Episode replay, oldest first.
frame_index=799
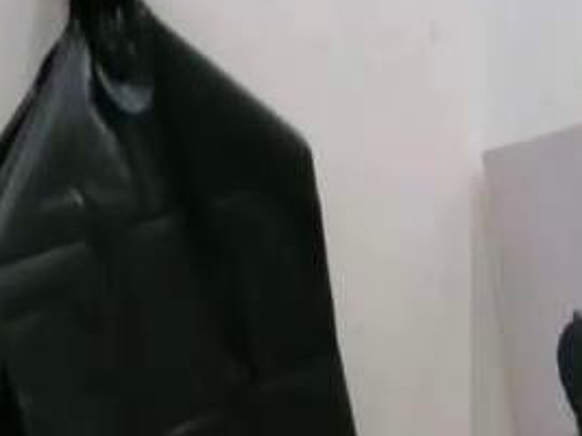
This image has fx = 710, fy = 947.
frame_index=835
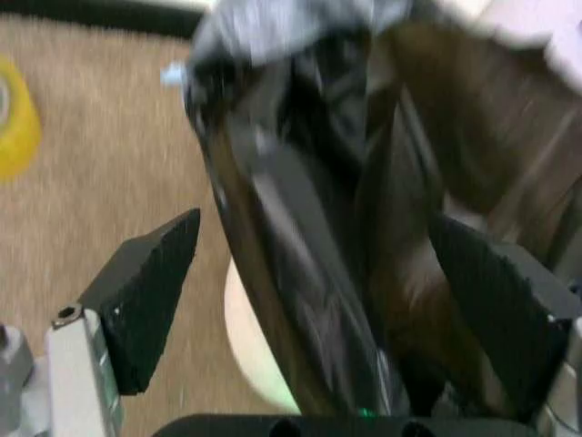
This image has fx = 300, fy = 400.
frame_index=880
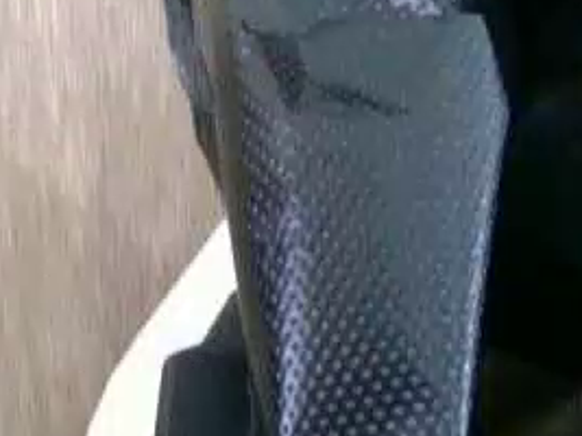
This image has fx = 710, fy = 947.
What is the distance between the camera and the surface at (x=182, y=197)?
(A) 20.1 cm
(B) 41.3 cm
B
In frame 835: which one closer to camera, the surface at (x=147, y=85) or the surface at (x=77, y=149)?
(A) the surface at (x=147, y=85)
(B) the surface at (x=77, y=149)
B
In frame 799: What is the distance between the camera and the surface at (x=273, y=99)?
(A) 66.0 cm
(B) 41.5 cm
A
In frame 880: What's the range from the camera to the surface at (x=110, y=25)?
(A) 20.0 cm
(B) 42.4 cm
B
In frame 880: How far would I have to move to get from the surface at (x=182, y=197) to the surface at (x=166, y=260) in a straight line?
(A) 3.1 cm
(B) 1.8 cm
A
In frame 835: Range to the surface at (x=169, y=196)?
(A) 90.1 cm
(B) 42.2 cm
B
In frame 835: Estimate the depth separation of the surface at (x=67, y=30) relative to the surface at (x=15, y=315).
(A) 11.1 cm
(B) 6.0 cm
A
